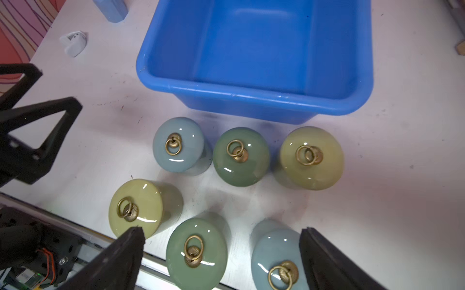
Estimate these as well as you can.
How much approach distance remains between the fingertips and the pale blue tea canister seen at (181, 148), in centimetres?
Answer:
14.4
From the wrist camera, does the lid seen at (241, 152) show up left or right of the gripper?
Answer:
right
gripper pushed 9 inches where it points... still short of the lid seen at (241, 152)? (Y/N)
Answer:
N.
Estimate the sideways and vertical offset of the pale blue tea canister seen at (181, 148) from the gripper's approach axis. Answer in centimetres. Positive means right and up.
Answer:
[-6.4, -2.2]
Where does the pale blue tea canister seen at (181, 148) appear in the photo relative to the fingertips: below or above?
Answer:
Above.
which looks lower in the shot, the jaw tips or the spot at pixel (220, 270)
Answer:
The spot at pixel (220, 270).
